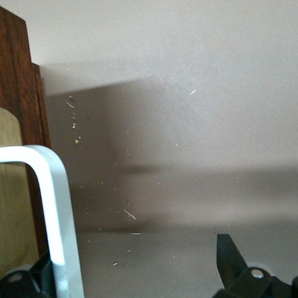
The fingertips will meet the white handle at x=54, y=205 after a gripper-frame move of 3.9 cm to the left, 4.2 cm up and 5.1 cm back.
